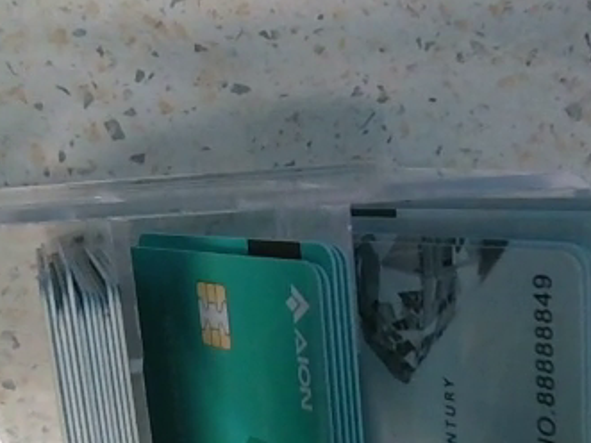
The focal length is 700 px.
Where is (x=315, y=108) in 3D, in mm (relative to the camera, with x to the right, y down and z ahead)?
(5, -24, 154)

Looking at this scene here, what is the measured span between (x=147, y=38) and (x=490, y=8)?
0.074 m

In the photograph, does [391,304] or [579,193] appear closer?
[391,304]

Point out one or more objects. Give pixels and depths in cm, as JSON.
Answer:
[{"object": "grey VIP card", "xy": [520, 374], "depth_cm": 8.3}, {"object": "teal card", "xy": [236, 392], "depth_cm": 10.7}]

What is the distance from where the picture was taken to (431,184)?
0.500 ft

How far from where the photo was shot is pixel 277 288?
0.098 meters

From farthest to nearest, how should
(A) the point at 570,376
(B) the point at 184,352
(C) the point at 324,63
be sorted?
(C) the point at 324,63 > (B) the point at 184,352 > (A) the point at 570,376

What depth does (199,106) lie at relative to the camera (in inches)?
6.10

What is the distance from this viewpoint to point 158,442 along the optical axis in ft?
0.415

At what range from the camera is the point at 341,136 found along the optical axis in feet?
0.507

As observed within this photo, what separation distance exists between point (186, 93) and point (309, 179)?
0.032 m

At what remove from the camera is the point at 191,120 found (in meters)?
0.155

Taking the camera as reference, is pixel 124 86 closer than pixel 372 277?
No

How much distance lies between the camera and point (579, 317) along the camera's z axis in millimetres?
77

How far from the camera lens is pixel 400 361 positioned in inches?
3.74

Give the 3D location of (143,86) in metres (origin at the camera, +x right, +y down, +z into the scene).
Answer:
(-0.032, -0.028, 0.155)

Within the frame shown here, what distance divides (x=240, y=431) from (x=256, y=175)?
64mm
